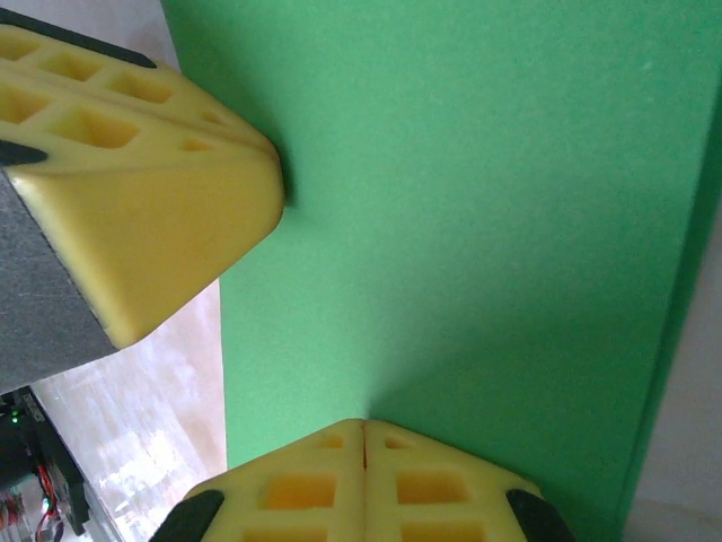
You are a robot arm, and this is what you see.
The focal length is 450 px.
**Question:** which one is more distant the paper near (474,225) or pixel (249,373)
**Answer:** pixel (249,373)

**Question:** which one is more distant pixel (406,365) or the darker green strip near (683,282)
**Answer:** pixel (406,365)

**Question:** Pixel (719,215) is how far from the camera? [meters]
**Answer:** Roughly 0.046 m from the viewpoint.

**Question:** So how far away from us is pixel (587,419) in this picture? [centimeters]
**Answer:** Roughly 6.0 cm from the viewpoint.

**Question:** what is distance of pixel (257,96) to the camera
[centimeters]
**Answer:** I'd estimate 8.8 cm.

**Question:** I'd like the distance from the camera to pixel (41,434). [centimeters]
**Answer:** It's roughly 37.1 cm from the lens.

